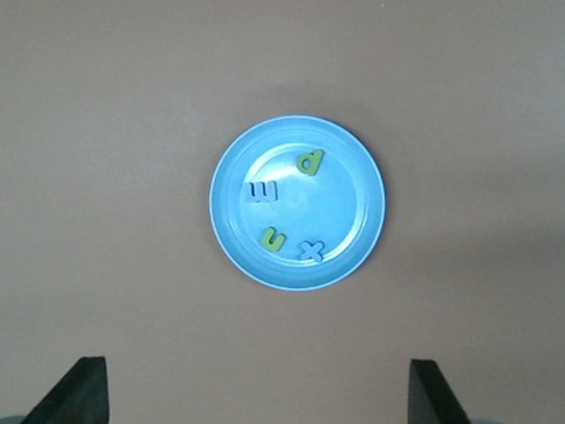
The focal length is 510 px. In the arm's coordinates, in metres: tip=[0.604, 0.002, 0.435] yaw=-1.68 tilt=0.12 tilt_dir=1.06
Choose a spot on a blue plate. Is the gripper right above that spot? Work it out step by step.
Blue plate: pixel (295, 190)
Where the gripper would land: (324, 232)
Offset right in the image ≈ -0.033 m
Offset up in the image ≈ 0.051 m
Image right, in the arm's axes = (cos(yaw), sin(yaw)) = (cos(-1.68), sin(-1.68)) = (-0.109, -0.994)
Image up, in the arm's axes = (-sin(yaw), cos(yaw)) = (0.994, -0.109)
Move = offset right · image right + offset up · image up = -0.033 · (-0.109, -0.994) + 0.051 · (0.994, -0.109) = (0.054, 0.027) m
Target = tip + move = (0.604, 0.002) + (0.054, 0.027) = (0.658, 0.029) m
Length of the move = √(0.054² + 0.027²) = 0.060 m
Lined up (within 0.02 m)? 0.060 ≥ 0.02, so no
